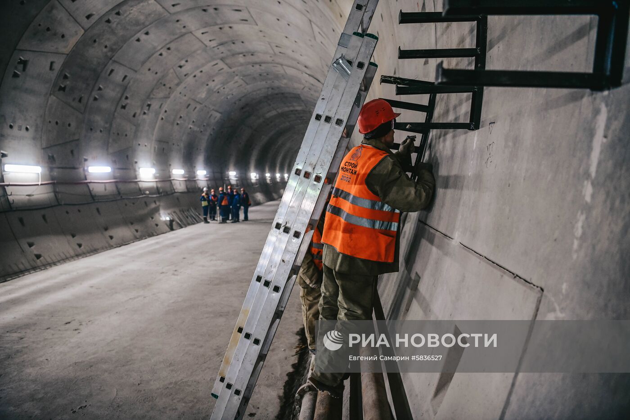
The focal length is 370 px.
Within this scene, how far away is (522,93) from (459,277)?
0.80 meters

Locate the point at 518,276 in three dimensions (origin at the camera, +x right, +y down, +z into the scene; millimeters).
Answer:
(671, 218, 1226)

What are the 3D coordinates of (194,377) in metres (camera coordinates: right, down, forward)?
(-1.18, 1.63, 3.63)

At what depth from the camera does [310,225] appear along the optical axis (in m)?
2.46

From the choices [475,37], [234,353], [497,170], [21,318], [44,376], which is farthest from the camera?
[21,318]

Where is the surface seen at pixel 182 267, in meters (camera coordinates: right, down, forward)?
(-2.85, 1.24, 8.00)

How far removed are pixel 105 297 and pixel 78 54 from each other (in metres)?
5.80

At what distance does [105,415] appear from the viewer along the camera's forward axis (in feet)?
10.1

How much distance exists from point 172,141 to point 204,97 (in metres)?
2.21

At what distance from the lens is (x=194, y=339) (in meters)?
4.48

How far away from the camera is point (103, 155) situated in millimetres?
11172

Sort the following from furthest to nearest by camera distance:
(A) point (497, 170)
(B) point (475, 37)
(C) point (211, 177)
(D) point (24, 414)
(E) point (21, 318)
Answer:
(C) point (211, 177) > (E) point (21, 318) > (D) point (24, 414) > (B) point (475, 37) > (A) point (497, 170)

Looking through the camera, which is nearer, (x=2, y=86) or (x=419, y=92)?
(x=419, y=92)

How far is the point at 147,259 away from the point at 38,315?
11.8ft

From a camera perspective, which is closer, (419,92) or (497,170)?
(497,170)

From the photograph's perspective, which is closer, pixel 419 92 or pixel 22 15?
pixel 419 92

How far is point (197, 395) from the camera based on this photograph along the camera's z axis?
3.36 m

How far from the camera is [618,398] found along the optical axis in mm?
824

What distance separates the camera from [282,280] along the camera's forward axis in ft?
7.86

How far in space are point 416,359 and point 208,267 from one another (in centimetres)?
672

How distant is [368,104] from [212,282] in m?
5.23

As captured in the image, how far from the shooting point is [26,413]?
311 cm

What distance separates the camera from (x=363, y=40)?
7.47 feet
